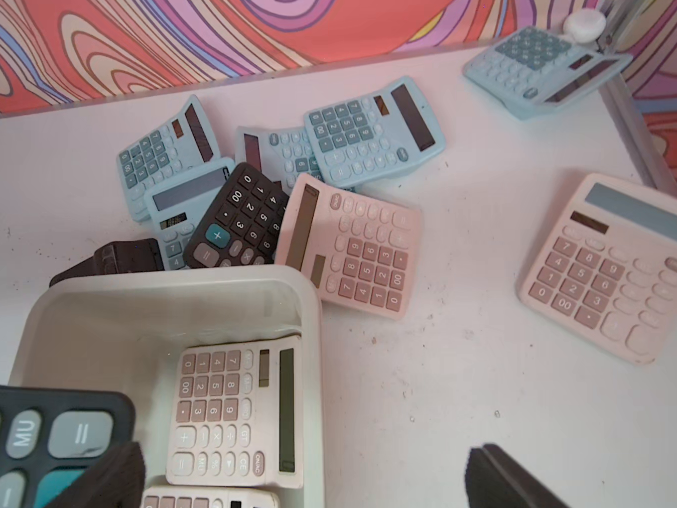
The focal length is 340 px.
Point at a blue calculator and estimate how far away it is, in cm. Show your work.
Location: (376, 133)
Edge pixels: (316, 157), (434, 114)
Size in pixels = √((434 − 316)² + (157 − 114)²) = 126 px
Real size ≈ 15.1 cm
Distance = focal length × real size / size in pixels = 340 × 15.1 / 126 = 40.7 cm
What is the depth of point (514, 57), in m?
0.44
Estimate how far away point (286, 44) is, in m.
0.51
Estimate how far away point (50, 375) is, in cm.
25.5
